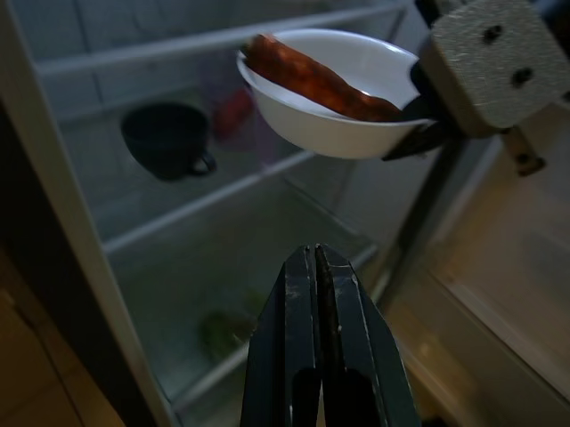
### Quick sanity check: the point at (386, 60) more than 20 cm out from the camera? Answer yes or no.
yes

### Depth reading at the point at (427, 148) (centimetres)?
25.1

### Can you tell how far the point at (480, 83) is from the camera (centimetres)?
16.7

